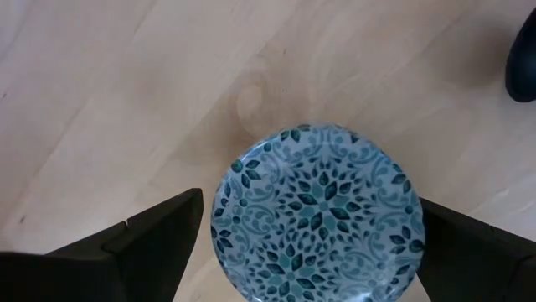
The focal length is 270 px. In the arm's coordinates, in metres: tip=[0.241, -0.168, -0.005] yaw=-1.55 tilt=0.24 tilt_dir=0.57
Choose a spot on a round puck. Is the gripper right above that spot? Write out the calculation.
Round puck: at (318, 213)
Where the gripper would land: (295, 201)
Gap right in the picture ≈ 0.008 m
Gap up in the picture ≈ 0.006 m, after correcting for the viewing angle (in raw pixels, the point is below the landing spot)
Picture right, in the arm's axes = (cos(yaw), sin(yaw)) = (cos(-1.55), sin(-1.55)) = (0.021, -1.000)
Picture up, in the arm's axes = (-sin(yaw), cos(yaw)) = (1.000, 0.021)
Move = gap right × picture right + gap up × picture up = 0.008 × (0.021, -1.000) + 0.006 × (1.000, 0.021) = (0.006, -0.008) m
Goal = tip + move = (0.241, -0.168) + (0.006, -0.008) = (0.247, -0.176) m
Length of the move = √(0.006² + (-0.008)²) = 0.010 m
Lined up (within 0.02 m)? 0.010 < 0.02, so yes
